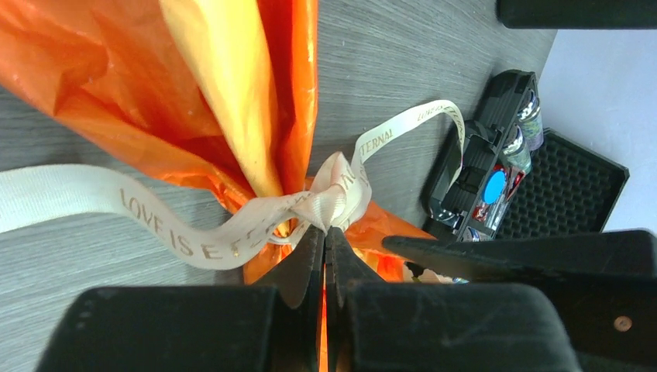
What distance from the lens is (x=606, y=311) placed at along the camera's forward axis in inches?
6.01

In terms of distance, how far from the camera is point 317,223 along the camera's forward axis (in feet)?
0.44

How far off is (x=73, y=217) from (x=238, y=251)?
0.08 m

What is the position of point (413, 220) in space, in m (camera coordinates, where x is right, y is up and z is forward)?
(0.114, -0.045, 0.450)

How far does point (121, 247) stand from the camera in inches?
6.76

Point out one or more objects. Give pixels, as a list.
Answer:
- limp cream ribbon [186, 232]

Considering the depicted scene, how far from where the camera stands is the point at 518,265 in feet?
0.54

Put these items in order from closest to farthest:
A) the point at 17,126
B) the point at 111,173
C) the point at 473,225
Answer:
the point at 17,126
the point at 111,173
the point at 473,225

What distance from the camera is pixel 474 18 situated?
14.71 inches

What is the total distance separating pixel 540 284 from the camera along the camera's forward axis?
166mm

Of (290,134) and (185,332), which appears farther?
(290,134)

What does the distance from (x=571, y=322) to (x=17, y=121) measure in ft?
0.84

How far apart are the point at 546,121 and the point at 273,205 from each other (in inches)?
29.65

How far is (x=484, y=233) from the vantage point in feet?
1.77

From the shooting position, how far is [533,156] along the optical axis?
631 millimetres

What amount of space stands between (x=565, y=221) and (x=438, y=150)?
39.9cm

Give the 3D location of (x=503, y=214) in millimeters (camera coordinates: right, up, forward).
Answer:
(306, -48, 583)

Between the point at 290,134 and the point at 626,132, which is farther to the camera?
the point at 626,132
